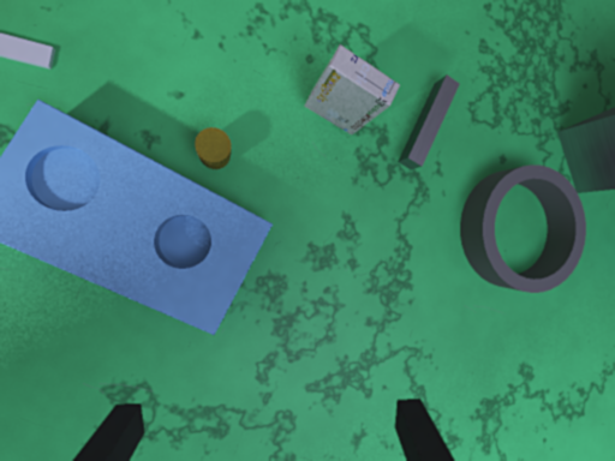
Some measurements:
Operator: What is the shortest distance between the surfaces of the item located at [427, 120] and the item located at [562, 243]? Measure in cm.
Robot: Around 5.3 centimeters.
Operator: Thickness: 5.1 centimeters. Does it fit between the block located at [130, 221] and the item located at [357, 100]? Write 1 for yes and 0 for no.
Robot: 1
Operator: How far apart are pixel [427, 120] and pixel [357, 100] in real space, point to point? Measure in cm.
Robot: Around 7.2 centimeters.
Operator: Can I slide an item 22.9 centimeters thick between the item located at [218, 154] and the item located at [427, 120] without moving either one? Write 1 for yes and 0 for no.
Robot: 0
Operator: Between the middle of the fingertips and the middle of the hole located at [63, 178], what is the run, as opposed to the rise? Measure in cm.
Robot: Around 13.7 centimeters.
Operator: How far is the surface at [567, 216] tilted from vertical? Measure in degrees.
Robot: Around 1°.
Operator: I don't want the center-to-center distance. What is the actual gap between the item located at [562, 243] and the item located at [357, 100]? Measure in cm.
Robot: Around 10.6 centimeters.
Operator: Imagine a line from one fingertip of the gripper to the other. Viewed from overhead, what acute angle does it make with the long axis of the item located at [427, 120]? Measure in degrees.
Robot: Around 63°.
